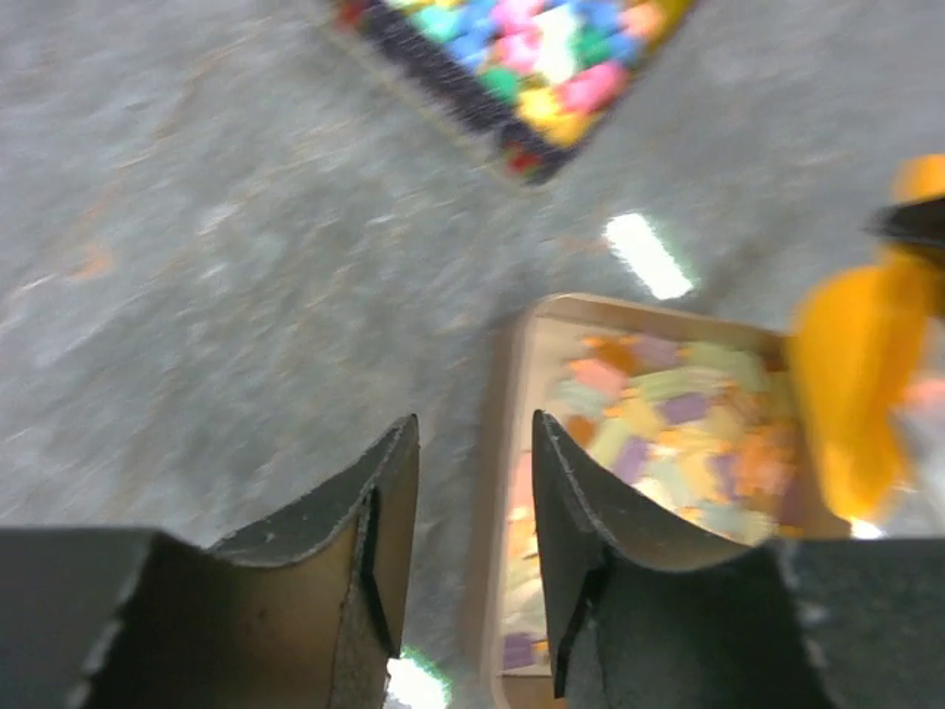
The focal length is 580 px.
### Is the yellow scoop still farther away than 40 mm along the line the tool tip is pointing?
yes

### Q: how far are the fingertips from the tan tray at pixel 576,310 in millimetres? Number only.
153

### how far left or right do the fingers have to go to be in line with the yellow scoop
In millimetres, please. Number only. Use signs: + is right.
163

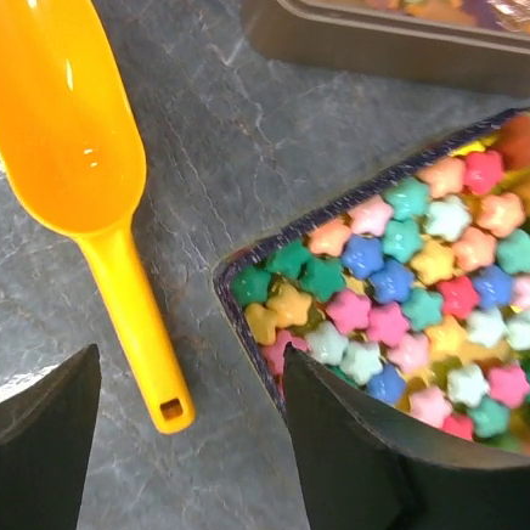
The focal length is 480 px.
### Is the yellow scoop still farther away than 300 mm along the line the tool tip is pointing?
no

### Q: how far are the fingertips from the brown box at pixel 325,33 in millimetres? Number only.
158

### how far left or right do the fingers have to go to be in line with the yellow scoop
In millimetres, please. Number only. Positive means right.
-69

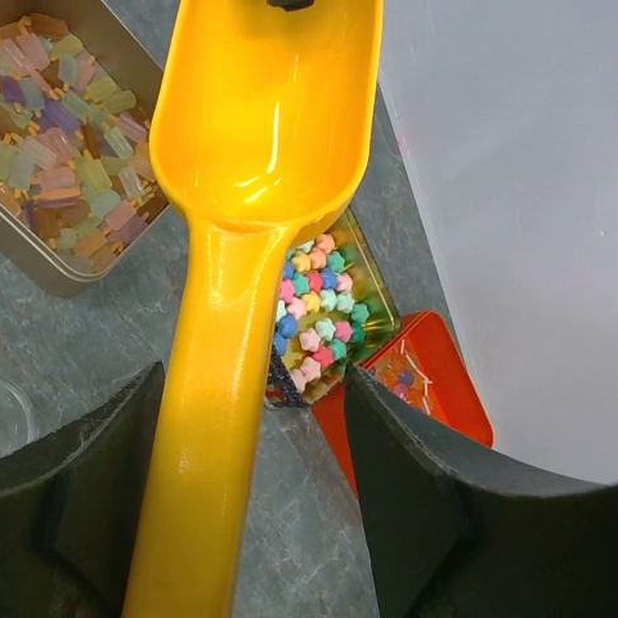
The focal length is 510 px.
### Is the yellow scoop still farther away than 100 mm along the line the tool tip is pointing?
no

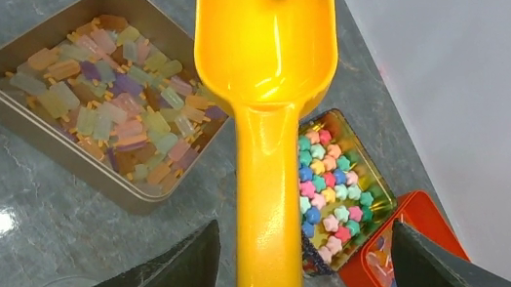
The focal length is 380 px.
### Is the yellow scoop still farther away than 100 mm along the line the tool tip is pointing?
no

